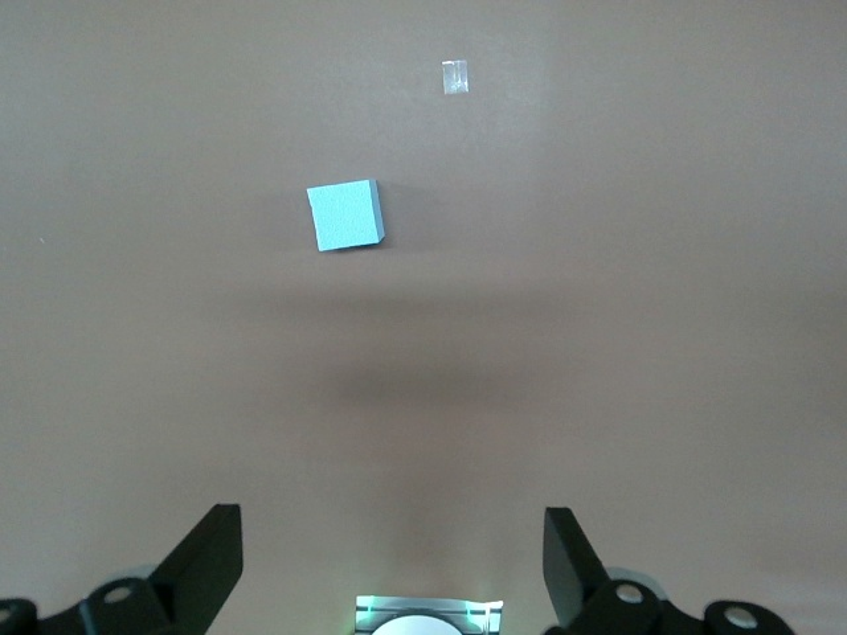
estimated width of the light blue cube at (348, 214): 7 centimetres.
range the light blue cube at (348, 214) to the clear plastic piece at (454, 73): 18 centimetres.
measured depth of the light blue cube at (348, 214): 50 centimetres.
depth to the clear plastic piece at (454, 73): 50 centimetres.
